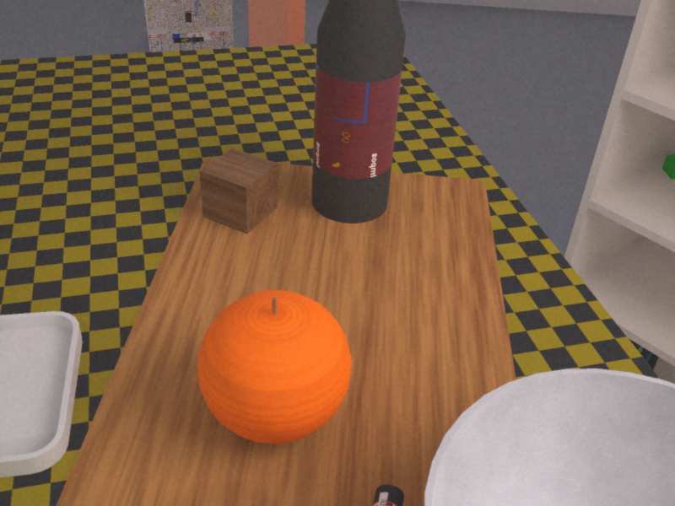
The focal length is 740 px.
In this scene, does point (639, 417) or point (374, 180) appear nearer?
point (639, 417)

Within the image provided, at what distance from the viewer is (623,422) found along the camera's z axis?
1.206ft

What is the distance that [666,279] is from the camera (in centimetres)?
159.0

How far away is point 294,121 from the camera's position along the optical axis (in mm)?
691

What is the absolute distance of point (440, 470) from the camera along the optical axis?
1.036ft

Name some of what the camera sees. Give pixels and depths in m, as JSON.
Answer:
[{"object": "block", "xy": [239, 190], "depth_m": 0.526}]

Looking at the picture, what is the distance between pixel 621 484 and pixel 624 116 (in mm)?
1088

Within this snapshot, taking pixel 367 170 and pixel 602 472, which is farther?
pixel 367 170

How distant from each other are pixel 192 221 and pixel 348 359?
22.0 centimetres

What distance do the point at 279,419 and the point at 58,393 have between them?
14.0 centimetres

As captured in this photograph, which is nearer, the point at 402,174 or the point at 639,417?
the point at 639,417

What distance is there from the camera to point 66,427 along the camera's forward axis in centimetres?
39.0

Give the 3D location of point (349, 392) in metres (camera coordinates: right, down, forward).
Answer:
(0.007, 0.081, 0.429)

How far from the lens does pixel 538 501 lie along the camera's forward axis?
1.191ft

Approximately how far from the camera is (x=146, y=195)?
58.1 cm

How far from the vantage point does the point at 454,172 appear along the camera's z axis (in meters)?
0.631

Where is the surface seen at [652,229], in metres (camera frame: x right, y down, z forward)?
(0.568, -0.042, 1.337)

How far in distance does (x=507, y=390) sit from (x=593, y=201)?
1138mm
